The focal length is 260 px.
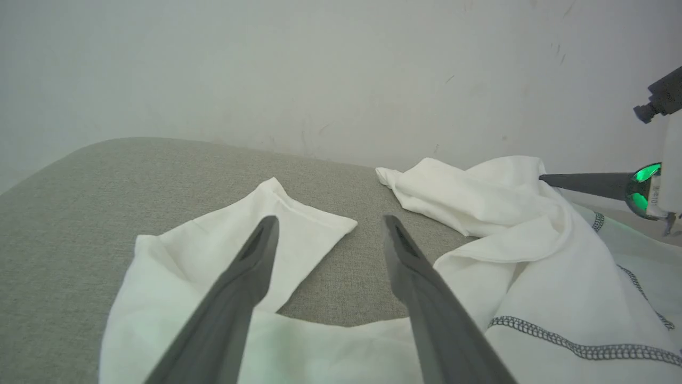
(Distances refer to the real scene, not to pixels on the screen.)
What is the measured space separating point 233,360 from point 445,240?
0.23m

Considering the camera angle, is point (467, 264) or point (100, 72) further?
point (100, 72)

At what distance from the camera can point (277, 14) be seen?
1.314 ft

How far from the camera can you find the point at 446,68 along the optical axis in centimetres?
44.8

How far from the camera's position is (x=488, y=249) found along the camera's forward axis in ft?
0.65

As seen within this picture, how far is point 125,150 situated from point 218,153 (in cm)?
11.2

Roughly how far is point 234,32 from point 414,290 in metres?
0.48

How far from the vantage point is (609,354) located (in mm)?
129

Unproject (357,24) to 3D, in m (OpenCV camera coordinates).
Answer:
(0.030, -0.256, 0.409)

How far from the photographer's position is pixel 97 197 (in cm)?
23.7

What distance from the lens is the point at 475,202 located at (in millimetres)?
251

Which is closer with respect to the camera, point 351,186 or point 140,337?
point 140,337

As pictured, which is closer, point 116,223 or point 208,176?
point 116,223

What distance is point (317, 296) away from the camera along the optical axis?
178mm

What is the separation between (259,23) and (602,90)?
2.058 ft

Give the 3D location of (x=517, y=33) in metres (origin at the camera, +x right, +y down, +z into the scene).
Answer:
(0.292, -0.251, 0.414)

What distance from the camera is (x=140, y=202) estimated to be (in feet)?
0.78
